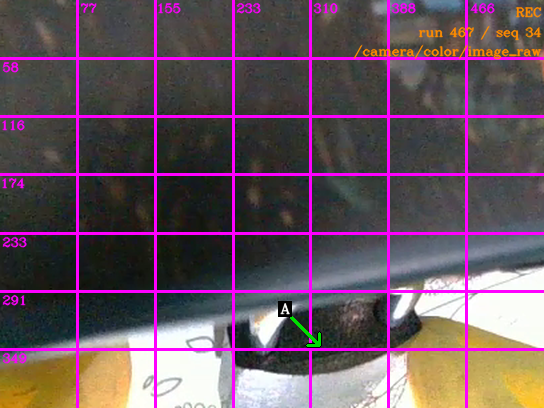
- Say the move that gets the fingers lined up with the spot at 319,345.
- Approximately 7 mm to the right and 13 mm up.
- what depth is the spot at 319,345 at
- Depth: 77 mm.
